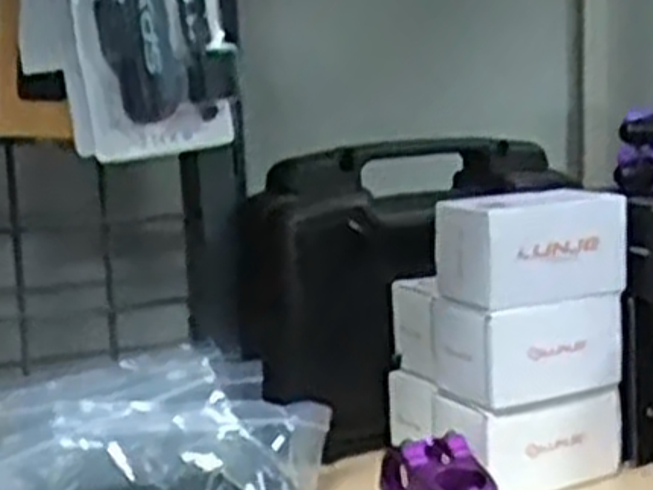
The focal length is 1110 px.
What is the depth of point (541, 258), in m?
0.655
